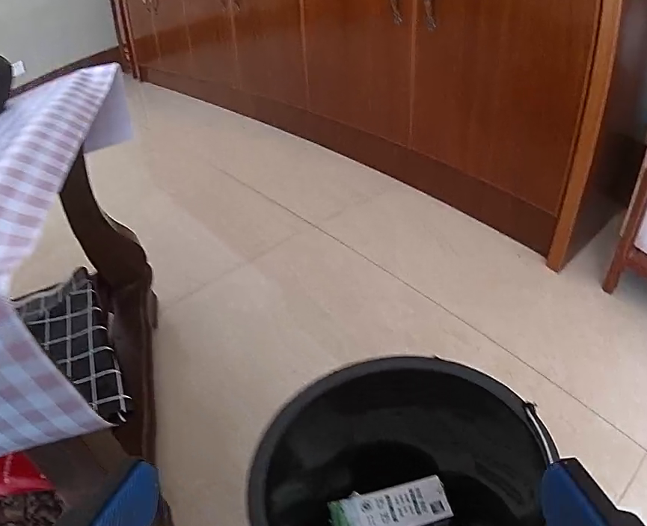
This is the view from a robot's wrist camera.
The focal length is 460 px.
[INFO] camera depth of pixel column 600, row 262: 0.853 meters
[INFO] sensor-to-pixel column 644, row 316 distance: 0.725 meters
[INFO] pixel column 580, row 135/pixel column 205, row 34 closer to camera: Pixel column 580, row 135
[INFO] foreground pick, pixel column 276, row 329 vs pixel column 141, row 167: Pixel column 276, row 329
[INFO] distance camera to pixel column 394, row 325: 0.757 meters
